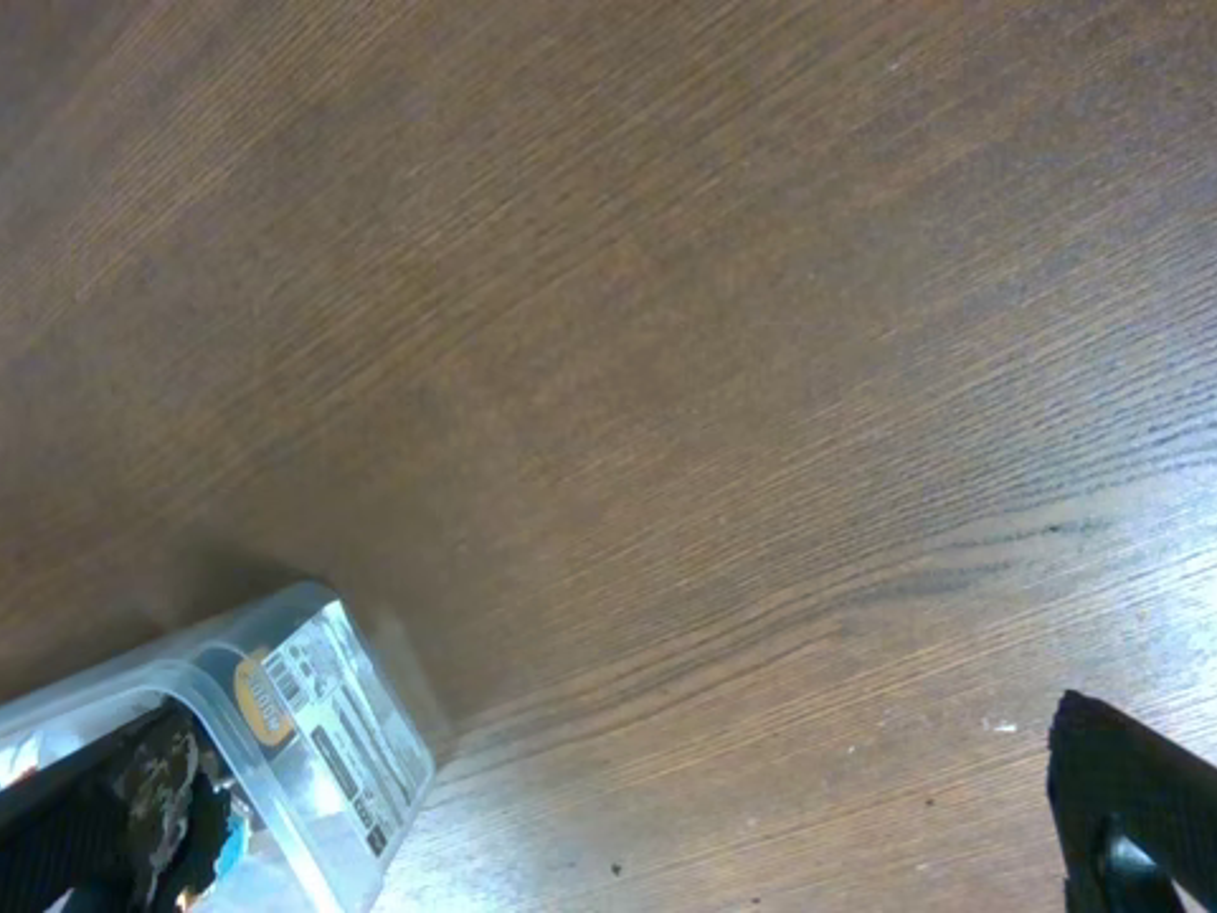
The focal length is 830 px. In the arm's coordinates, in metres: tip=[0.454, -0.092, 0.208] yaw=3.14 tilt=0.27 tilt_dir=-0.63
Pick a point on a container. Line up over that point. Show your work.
Container: pixel (270, 670)
Spot straight below the gripper: (727, 397)
Error right in the image ≈ -0.152 m
Error up in the image ≈ -0.093 m
Image right, in the arm's axes = (cos(yaw), sin(yaw)) = (cos(3.14), sin(3.14)) = (-1.000, 0.002)
Image up, in the arm's axes = (-sin(yaw), cos(yaw)) = (-0.002, -1.000)
Move = error right × image right + error up × image up = -0.152 × (-1.000, 0.002) + (-0.093) × (-0.002, -1.000) = (0.152, 0.093) m
Goal = tip + move = (0.454, -0.092) + (0.152, 0.093) = (0.606, 0.001) m
Distance to move = √(0.152² + 0.093²) = 0.178 m
Already lined up (within 0.02 m)? 0.178 ≥ 0.02, so no
